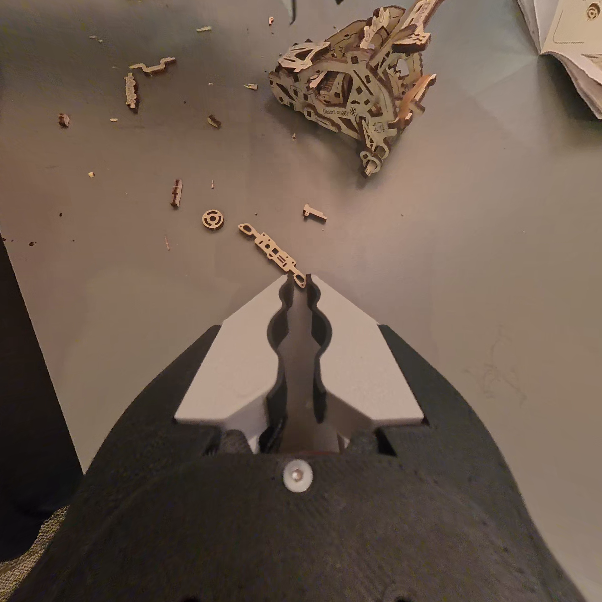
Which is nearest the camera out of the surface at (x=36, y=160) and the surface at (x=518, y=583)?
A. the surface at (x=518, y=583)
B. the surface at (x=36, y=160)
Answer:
A. the surface at (x=518, y=583)
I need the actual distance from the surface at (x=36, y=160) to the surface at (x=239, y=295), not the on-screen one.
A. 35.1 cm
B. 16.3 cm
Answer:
B. 16.3 cm
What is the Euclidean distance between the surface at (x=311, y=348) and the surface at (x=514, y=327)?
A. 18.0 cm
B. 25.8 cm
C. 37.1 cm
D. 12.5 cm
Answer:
D. 12.5 cm
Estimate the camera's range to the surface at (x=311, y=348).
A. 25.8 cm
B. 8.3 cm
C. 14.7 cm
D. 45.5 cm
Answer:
C. 14.7 cm
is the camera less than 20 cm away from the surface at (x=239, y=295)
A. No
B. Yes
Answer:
B. Yes
